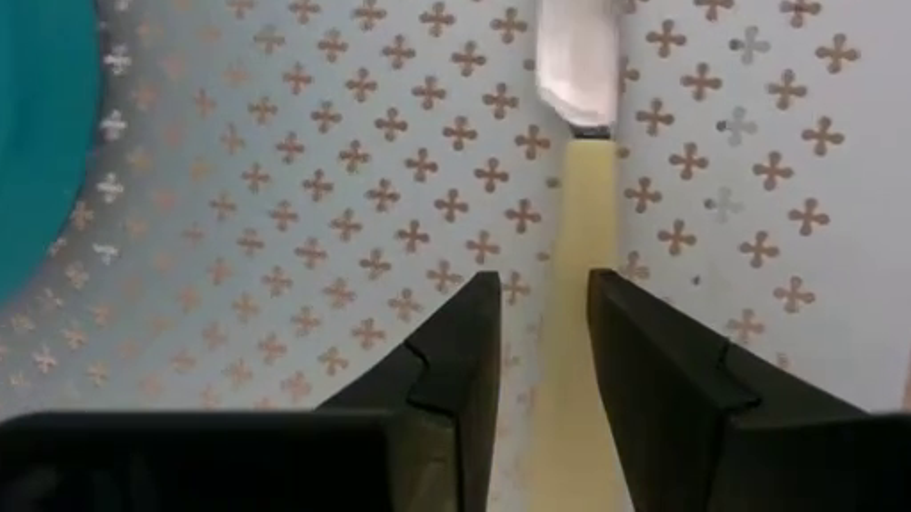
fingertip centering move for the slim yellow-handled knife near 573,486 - right: 0.8 centimetres, down: 4.7 centimetres
